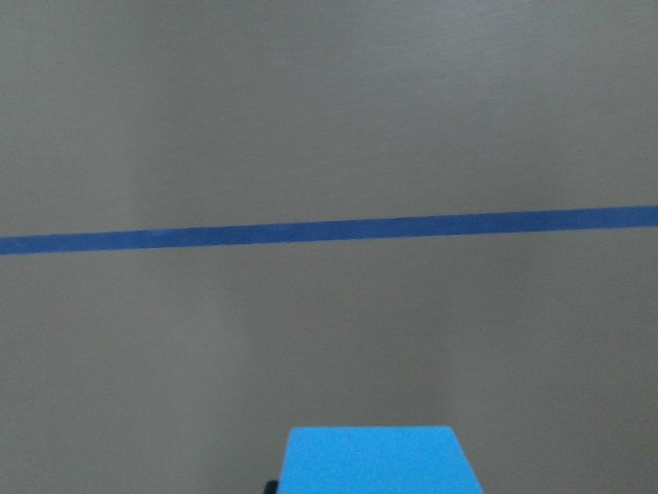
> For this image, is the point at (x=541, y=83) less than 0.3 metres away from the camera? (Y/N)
Y.
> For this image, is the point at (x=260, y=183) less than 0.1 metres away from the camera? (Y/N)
N.
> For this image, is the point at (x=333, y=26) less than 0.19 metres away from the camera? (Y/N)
N.
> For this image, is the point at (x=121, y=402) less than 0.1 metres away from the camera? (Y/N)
N.
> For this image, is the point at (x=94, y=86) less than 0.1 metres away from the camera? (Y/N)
N.
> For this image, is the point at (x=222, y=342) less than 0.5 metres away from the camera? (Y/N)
Y.
